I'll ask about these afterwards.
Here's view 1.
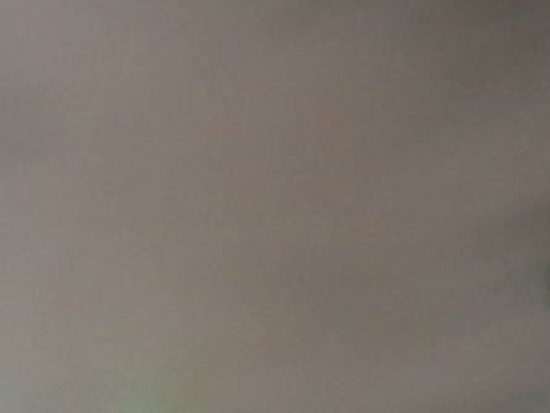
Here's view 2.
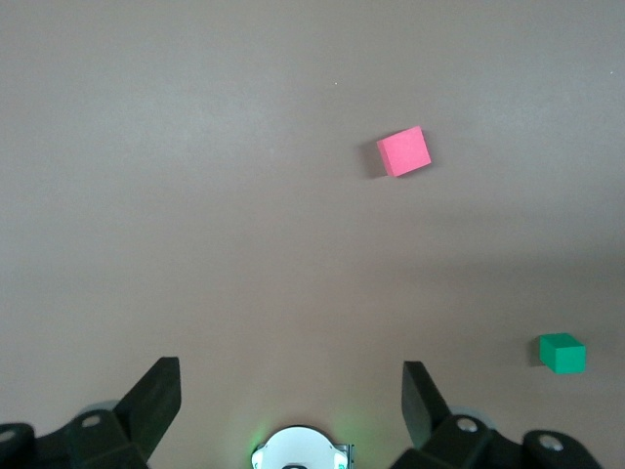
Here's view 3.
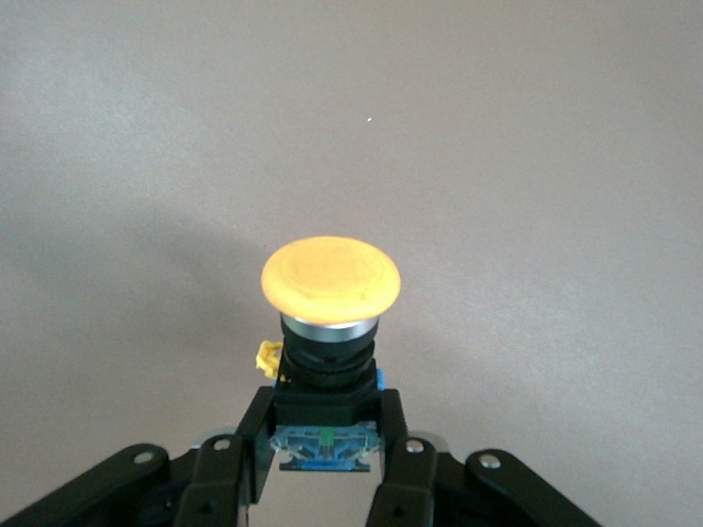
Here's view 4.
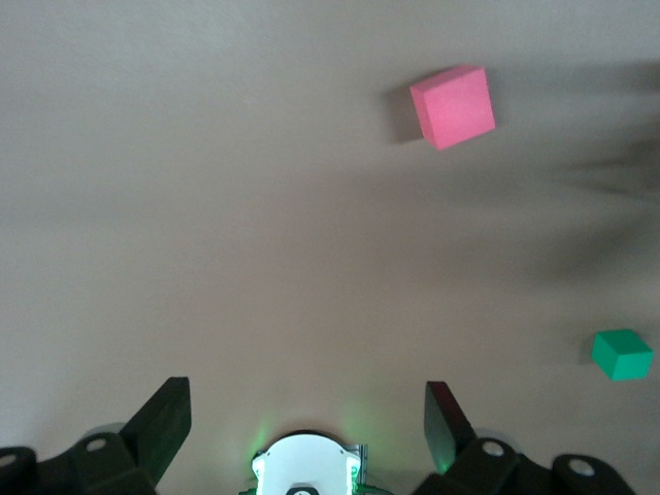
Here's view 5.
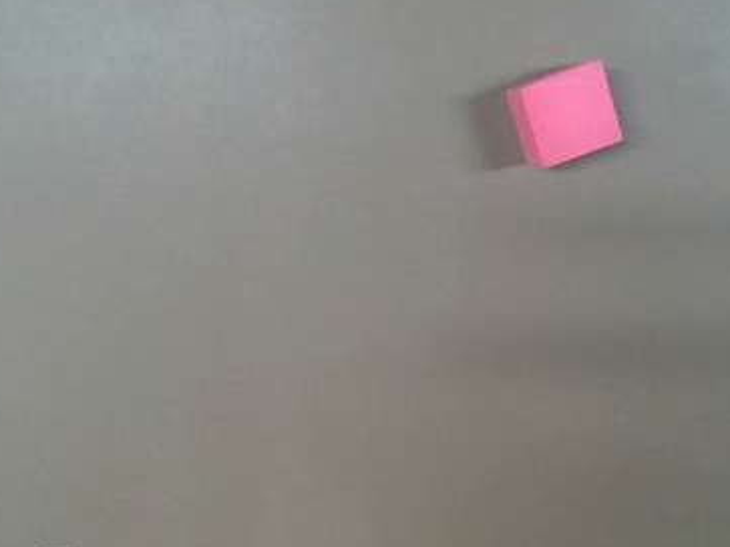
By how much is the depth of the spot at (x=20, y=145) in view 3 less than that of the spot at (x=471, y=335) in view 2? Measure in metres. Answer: 0.436
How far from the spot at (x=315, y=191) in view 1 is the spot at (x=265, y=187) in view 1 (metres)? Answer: 0.029
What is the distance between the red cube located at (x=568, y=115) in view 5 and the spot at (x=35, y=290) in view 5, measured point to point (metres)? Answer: 0.445
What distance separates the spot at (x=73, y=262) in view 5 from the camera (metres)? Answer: 0.640
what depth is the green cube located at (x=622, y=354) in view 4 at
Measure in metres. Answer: 0.552
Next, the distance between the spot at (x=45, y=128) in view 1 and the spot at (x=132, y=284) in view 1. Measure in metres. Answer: 0.115
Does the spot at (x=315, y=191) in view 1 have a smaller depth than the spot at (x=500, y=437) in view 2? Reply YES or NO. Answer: NO
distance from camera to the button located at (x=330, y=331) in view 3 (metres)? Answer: 0.113
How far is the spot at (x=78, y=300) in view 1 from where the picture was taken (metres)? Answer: 0.407
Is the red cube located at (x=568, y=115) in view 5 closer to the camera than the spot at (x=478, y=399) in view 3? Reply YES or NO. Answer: NO
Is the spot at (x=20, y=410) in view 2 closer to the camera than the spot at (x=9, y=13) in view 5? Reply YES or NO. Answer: NO
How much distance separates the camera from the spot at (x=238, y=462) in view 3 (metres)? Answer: 0.108
